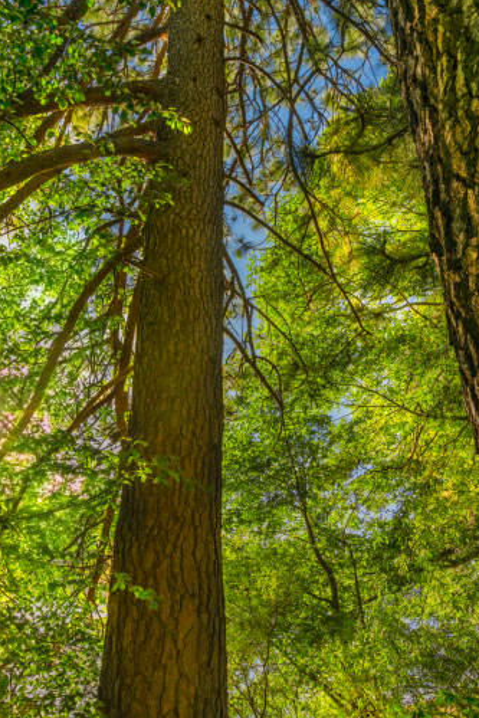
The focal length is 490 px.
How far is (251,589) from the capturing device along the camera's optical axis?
21.5ft

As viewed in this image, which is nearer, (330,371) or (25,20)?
(25,20)

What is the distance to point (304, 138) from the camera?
4.03m

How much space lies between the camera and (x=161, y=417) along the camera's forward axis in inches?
97.2

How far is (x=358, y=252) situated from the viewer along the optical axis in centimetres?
546

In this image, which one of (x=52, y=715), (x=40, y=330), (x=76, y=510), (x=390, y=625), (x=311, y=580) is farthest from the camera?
(x=311, y=580)

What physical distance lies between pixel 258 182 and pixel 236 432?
4005mm

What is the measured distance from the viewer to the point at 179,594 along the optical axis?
6.96 ft

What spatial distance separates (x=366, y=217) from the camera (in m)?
7.17

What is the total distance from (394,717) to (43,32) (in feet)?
20.0

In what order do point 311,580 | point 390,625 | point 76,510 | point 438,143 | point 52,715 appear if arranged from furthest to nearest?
point 311,580
point 390,625
point 76,510
point 52,715
point 438,143

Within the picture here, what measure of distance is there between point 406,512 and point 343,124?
5.25m

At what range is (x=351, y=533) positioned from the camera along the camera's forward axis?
792 centimetres

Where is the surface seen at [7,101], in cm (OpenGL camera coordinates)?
(-117, 131, -239)

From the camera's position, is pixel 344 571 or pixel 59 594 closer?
pixel 59 594

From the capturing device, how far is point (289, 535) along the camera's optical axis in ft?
24.9

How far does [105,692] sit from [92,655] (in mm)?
324

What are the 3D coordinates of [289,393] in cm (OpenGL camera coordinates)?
(77, -52, -769)

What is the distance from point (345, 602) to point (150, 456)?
20.6 ft

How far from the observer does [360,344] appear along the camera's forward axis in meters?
6.40

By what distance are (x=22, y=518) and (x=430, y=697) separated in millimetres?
5711

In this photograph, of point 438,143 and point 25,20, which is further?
point 25,20

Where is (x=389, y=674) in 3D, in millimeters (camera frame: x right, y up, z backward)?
(1609, -3392, -5593)
